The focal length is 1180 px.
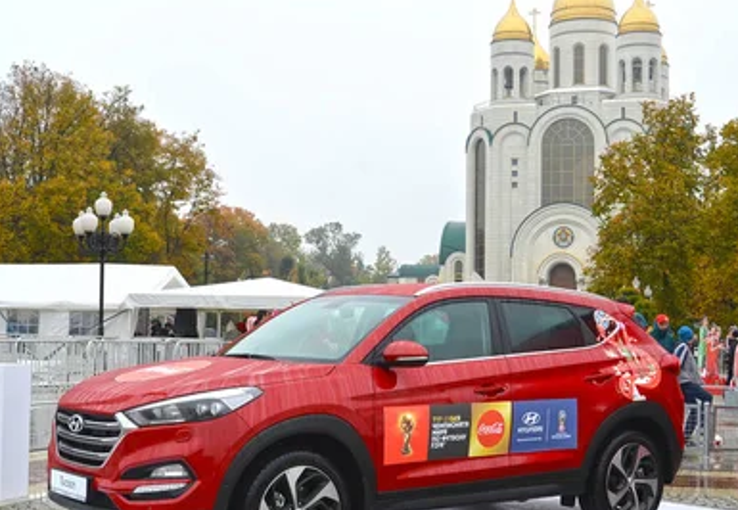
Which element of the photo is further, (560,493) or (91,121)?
(91,121)

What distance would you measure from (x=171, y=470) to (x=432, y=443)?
176 cm

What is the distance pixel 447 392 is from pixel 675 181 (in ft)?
143

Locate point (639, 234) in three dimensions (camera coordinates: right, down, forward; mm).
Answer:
(11564, -865, 49805)

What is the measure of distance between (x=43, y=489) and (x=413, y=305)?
4589mm

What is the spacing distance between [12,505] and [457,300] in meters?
4.19

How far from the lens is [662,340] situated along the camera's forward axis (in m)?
16.7

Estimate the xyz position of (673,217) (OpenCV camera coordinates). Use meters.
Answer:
(12.79, -1.57, 48.78)

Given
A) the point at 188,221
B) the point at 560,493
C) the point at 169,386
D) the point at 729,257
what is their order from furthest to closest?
the point at 188,221 > the point at 729,257 > the point at 560,493 > the point at 169,386

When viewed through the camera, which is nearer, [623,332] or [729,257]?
[623,332]

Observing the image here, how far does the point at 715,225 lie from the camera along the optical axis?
42.6 metres

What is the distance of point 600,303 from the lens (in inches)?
351

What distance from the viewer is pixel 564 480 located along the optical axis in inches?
324

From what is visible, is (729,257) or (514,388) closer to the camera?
(514,388)

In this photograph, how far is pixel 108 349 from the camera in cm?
1952

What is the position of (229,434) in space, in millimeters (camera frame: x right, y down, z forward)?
(-788, 1012, 6666)

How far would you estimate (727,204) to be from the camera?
41.8 m

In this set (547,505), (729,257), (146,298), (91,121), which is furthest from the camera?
(91,121)

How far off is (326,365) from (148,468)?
1283mm

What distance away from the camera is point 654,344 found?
913cm

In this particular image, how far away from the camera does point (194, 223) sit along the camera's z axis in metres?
63.5

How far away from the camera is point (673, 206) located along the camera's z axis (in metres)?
48.9

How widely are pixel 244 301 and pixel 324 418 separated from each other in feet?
67.0
